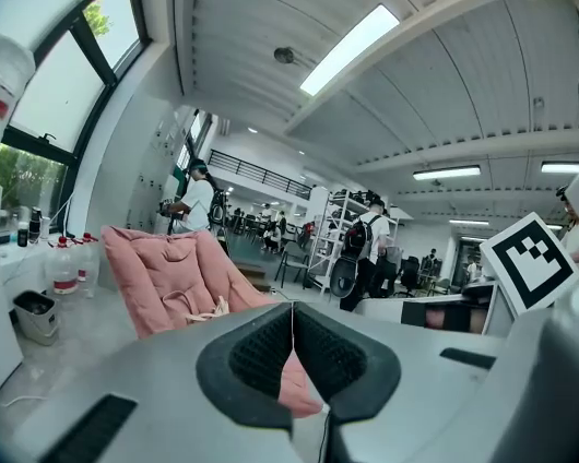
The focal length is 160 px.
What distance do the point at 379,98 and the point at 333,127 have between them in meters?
1.02

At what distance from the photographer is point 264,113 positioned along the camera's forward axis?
8.639 ft

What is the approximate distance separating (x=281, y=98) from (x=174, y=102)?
1768mm

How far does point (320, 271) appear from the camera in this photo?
3685mm

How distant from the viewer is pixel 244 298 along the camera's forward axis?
2.748 feet

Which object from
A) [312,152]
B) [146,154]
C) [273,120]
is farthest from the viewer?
[312,152]

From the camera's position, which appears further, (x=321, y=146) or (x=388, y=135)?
(x=321, y=146)

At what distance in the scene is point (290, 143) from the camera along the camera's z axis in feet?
10.06

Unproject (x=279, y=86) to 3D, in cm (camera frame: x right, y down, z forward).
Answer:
(-15.3, -212.7, 194.8)

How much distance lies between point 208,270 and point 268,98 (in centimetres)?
279.0

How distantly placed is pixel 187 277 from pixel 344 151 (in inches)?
145.76

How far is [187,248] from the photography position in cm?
69.0

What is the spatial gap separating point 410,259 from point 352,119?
157.56 inches

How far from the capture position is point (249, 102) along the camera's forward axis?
2.41 m

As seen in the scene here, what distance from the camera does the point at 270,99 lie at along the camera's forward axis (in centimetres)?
226.6

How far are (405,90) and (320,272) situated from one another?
3.59 m

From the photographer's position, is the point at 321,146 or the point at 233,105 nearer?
the point at 233,105

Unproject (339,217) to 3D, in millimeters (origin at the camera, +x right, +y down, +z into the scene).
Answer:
(1003, -271, 3266)

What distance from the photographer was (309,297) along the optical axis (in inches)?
110.83

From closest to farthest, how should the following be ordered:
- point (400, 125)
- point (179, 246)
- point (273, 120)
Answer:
1. point (179, 246)
2. point (400, 125)
3. point (273, 120)

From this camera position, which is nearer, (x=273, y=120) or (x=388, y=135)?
(x=388, y=135)

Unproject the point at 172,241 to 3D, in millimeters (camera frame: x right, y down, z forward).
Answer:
(-501, 50, 627)

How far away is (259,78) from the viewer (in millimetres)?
1819
